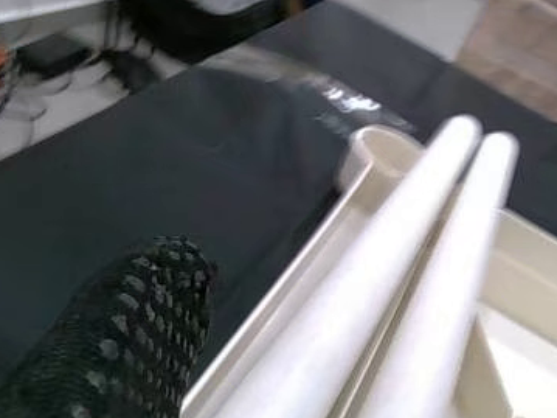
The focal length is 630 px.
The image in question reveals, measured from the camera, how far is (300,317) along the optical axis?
24.1cm

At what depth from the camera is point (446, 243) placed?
0.311 meters

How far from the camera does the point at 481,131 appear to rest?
561mm

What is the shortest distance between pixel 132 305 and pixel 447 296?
0.214 m

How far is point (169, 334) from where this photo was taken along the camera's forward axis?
3.33 inches

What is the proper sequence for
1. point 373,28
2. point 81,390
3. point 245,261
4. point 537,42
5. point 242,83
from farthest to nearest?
point 537,42, point 373,28, point 242,83, point 245,261, point 81,390

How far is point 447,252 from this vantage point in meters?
0.300

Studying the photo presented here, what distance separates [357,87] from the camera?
0.547m

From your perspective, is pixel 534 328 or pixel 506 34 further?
pixel 506 34

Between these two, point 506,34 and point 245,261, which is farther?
point 506,34

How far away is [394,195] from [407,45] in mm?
383

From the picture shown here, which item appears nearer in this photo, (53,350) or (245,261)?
(53,350)

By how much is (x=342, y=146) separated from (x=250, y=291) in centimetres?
17.2

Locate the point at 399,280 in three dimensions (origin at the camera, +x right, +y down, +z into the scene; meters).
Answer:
(0.056, 0.033, 0.283)

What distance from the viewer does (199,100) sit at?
0.453 metres

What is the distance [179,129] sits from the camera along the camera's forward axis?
420 mm

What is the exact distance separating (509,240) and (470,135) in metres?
0.082

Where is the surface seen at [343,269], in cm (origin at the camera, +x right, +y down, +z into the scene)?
(2.9, 2.6, 26.9)

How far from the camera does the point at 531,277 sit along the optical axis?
36.1cm

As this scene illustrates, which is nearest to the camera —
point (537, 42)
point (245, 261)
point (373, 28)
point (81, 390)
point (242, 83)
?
point (81, 390)

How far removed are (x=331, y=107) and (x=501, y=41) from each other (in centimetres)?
71.5

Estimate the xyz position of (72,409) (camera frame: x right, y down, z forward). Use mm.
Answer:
(-20, 19, 62)

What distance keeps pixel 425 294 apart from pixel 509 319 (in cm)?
11.9
